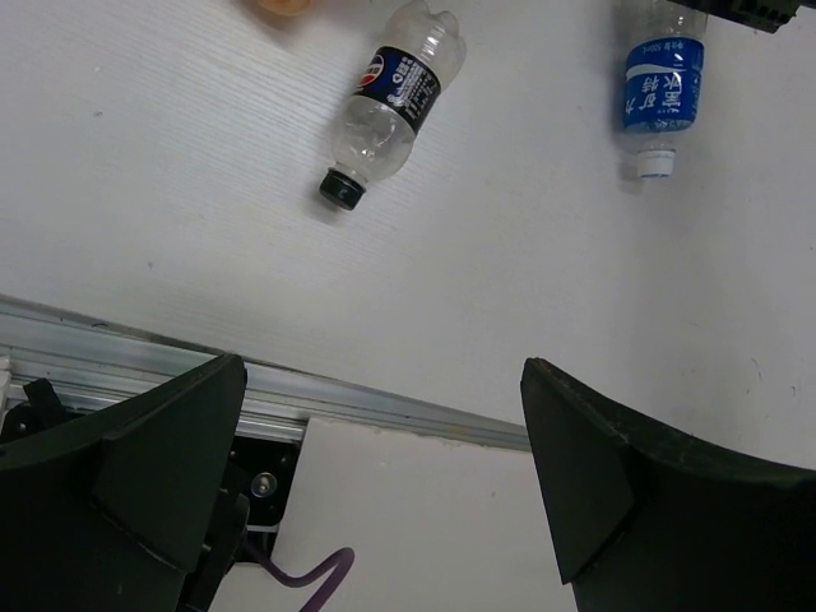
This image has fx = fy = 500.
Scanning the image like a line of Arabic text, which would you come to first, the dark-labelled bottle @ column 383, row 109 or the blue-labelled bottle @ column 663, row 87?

The blue-labelled bottle

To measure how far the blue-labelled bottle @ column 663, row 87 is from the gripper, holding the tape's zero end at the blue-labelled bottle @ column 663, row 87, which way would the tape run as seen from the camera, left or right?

Left

